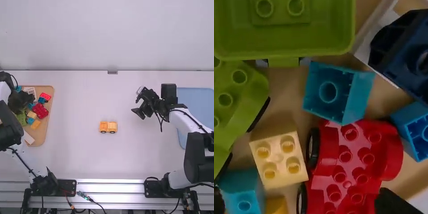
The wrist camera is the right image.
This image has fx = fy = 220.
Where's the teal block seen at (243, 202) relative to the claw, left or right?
left
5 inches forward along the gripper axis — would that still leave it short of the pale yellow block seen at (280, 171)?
no
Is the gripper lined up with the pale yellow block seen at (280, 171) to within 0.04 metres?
yes
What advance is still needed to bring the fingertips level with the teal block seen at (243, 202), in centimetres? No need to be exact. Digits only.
4
